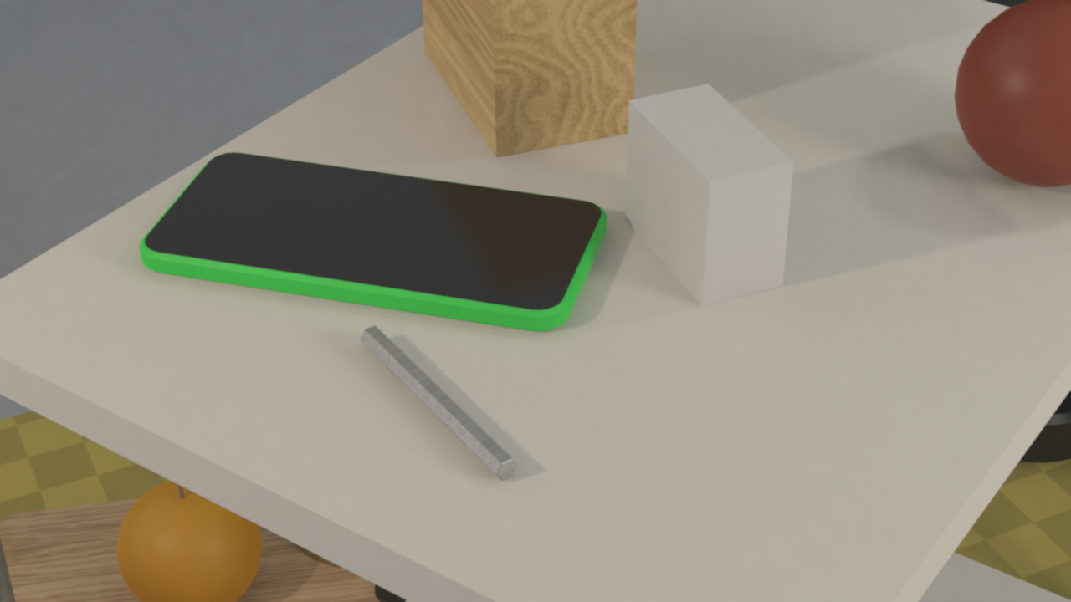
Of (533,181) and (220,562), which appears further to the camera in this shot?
(220,562)

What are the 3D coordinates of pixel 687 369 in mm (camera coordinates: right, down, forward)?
(47, 21, 545)

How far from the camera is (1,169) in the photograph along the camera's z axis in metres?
2.58

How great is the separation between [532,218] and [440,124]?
8.8 cm

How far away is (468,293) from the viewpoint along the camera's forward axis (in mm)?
565

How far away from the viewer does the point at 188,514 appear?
87.4 centimetres

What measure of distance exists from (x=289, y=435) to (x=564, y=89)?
0.625 ft

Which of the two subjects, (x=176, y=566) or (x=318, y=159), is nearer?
(x=318, y=159)

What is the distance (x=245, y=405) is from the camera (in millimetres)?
532

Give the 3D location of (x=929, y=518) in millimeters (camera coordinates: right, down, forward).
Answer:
(109, 60, 488)

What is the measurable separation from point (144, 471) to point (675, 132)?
0.53 metres

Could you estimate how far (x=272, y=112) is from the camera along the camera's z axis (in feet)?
8.91

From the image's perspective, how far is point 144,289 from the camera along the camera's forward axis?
1.911 feet

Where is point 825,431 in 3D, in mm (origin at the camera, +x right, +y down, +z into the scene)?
(85, 38, 520)

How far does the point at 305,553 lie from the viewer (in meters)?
0.94

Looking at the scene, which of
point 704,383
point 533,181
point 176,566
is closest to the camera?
point 704,383

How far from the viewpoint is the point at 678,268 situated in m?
0.58

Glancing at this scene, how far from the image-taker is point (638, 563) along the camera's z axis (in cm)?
47.5

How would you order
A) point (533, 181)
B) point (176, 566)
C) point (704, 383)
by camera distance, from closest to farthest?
1. point (704, 383)
2. point (533, 181)
3. point (176, 566)

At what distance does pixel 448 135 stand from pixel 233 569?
1.022 ft

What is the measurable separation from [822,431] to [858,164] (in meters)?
0.16

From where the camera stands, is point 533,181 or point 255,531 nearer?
point 533,181

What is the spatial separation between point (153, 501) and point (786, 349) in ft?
1.42
